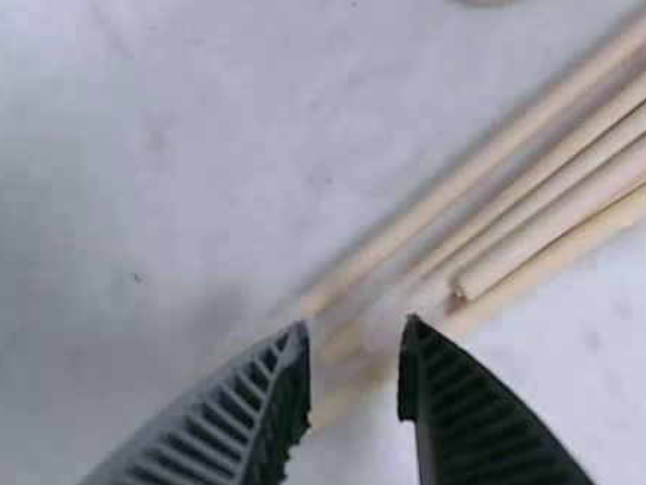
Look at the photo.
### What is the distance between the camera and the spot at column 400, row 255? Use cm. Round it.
15 centimeters

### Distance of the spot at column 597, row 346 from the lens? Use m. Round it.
0.14 meters

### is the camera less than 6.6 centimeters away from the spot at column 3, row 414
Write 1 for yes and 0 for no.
0

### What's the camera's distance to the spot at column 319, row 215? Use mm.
156 millimeters

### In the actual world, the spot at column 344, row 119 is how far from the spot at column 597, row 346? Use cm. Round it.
8 centimeters

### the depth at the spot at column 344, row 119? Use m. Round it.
0.16 meters

